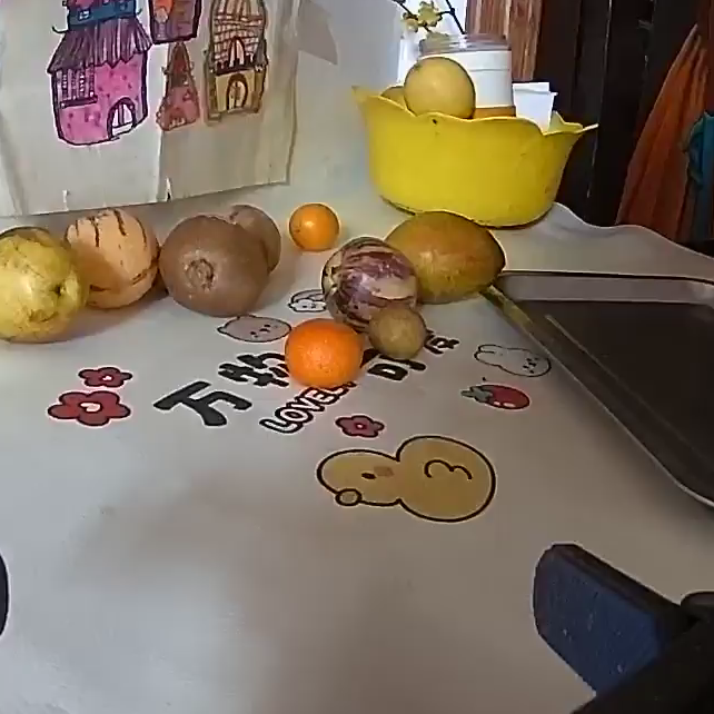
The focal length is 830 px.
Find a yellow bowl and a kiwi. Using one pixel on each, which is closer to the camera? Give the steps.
Yellow bowl: at (487, 169), depth ≈ 63.2 cm
Kiwi: at (209, 265), depth ≈ 39.9 cm
Compare the depths: 39.9 < 63.2
Answer: kiwi
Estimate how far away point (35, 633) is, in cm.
19.5
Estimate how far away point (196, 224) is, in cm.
41.0
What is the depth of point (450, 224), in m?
0.465
